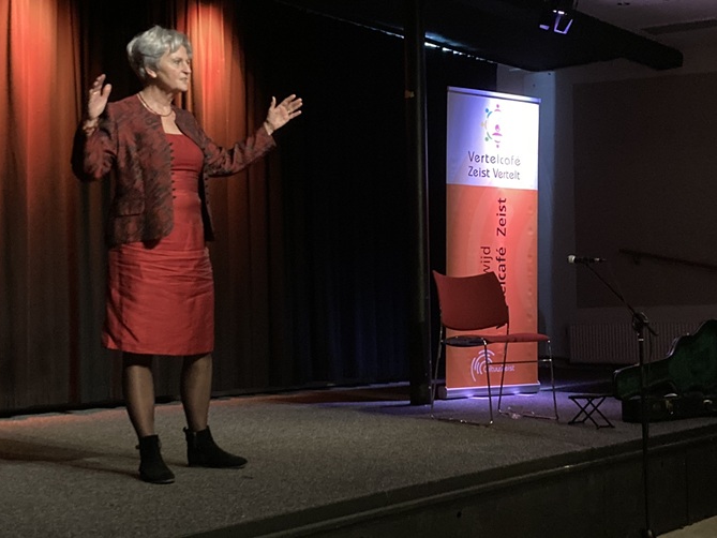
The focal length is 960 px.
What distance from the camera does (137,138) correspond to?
2.99m

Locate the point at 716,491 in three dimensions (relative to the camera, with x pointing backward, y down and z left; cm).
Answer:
(-445, 103, -165)

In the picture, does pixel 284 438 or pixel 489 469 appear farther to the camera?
pixel 284 438

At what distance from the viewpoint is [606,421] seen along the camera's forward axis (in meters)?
4.65

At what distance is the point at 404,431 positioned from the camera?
14.3 ft

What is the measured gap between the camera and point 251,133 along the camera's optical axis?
6.48 m

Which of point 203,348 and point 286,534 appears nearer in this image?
point 286,534

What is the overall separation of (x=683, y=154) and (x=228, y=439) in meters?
5.69

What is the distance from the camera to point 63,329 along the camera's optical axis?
5394 mm

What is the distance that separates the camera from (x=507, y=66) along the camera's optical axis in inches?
358

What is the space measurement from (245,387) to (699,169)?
443 centimetres

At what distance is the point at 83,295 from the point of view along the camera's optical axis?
18.1 feet

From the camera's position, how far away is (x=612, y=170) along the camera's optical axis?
869 centimetres

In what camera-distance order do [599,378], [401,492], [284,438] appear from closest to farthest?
[401,492]
[284,438]
[599,378]

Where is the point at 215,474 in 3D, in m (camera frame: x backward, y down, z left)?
(-3.15, 0.67, 0.47)

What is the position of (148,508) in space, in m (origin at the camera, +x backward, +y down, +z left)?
(-2.63, 0.66, 0.58)

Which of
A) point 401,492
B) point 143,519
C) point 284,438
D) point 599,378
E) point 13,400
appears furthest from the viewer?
point 599,378

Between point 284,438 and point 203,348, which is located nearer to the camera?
point 203,348

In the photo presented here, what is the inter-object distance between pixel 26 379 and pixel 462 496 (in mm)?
2980

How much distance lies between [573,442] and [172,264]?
1.90m

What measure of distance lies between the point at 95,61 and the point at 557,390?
356cm

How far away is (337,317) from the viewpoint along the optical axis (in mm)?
7043

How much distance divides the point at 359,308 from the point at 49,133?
8.97ft
